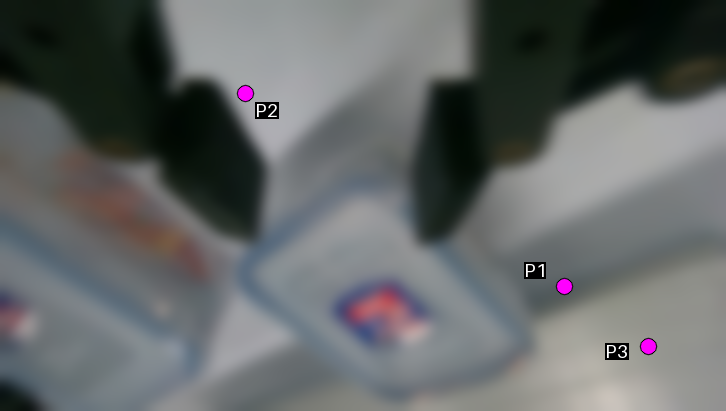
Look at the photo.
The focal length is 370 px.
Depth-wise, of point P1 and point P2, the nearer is point P2.
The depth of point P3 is 203mm.
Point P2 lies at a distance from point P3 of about 249mm.
